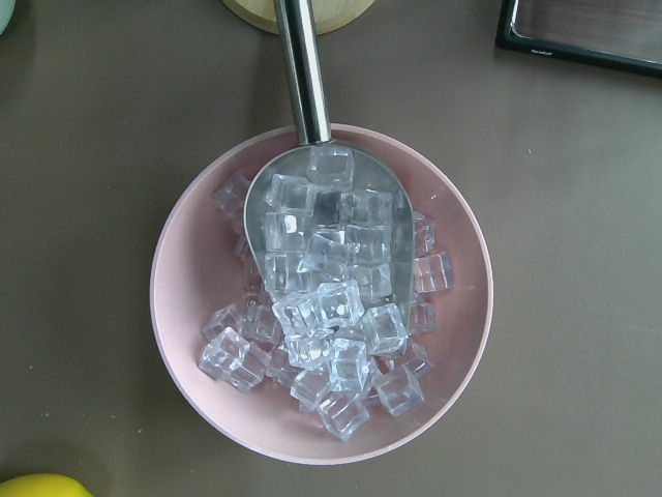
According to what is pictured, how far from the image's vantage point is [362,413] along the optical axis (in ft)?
1.00

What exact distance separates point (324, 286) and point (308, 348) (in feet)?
0.13

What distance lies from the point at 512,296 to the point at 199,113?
282 millimetres

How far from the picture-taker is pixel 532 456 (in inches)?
15.23

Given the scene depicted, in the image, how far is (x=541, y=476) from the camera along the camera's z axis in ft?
1.27

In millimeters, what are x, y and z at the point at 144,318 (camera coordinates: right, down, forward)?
(-146, 56, 372)

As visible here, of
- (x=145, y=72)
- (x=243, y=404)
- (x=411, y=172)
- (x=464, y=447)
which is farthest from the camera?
(x=464, y=447)

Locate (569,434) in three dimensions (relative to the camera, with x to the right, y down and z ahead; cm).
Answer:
(19.2, 15.2, 38.6)

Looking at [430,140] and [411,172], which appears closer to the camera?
[411,172]

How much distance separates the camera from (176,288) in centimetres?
29.6

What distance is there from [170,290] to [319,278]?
0.09m

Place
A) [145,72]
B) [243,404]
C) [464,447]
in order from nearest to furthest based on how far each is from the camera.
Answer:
[243,404], [145,72], [464,447]

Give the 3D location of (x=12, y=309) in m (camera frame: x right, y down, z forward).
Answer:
(-0.247, 0.048, 0.369)

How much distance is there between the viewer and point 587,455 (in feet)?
1.27

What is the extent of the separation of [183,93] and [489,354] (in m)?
0.31

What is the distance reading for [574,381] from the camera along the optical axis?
38.4cm

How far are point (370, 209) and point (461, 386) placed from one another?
11.8cm

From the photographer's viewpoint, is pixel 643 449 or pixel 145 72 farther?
pixel 643 449

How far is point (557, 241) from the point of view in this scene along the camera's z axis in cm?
37.6

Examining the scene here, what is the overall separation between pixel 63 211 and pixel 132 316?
0.10 metres

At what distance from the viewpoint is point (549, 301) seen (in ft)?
1.24

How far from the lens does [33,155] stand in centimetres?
36.2

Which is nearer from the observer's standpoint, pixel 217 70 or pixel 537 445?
pixel 217 70
